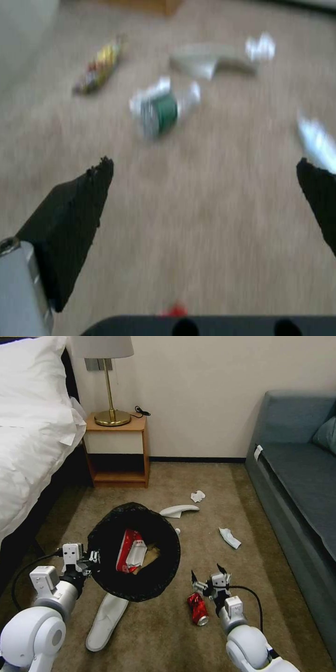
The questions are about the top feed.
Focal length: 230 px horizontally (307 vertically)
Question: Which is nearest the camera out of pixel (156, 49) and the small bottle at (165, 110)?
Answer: It looks like the small bottle at (165, 110) is nearer.

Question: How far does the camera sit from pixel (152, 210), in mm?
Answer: About 384 mm from the camera.

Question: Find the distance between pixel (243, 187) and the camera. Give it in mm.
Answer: It's 414 mm away.

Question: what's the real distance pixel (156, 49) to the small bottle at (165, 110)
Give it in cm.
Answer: They're about 34.5 cm apart.

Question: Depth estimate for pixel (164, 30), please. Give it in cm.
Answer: Around 82.9 cm.

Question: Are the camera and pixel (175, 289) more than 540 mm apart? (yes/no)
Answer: No.

